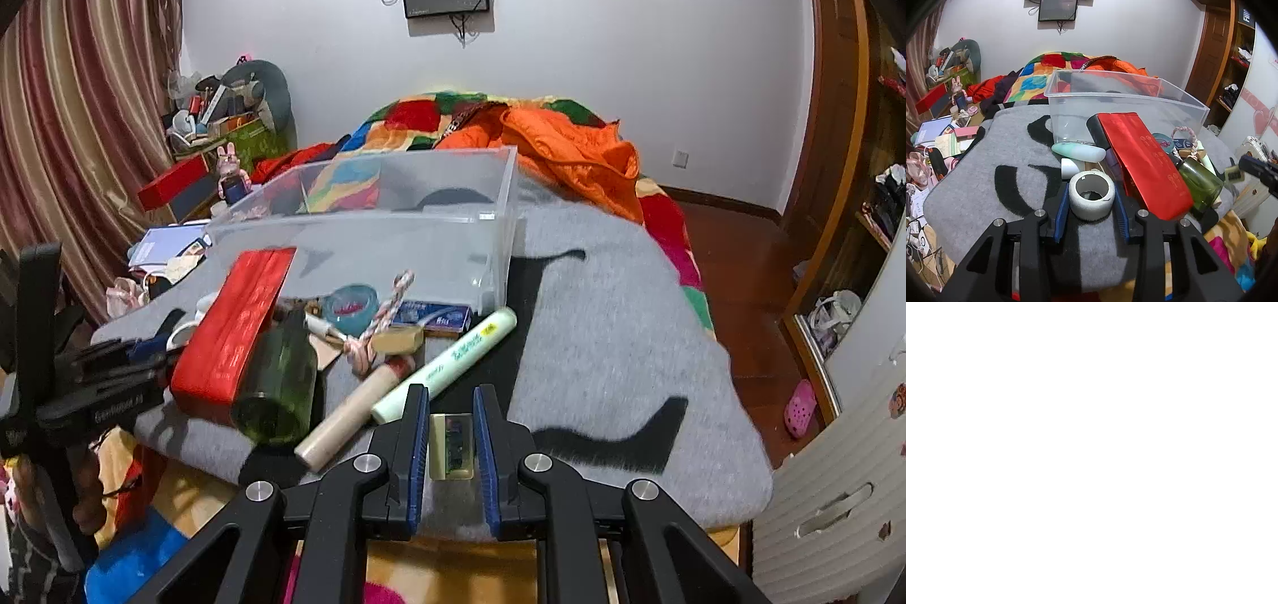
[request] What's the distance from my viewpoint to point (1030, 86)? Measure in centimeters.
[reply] roughly 56.5 centimeters
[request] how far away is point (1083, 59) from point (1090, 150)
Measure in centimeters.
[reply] roughly 85.1 centimeters
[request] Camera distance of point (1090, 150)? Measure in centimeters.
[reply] roughly 12.8 centimeters
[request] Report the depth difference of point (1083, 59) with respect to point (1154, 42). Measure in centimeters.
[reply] roughly -63.1 centimeters
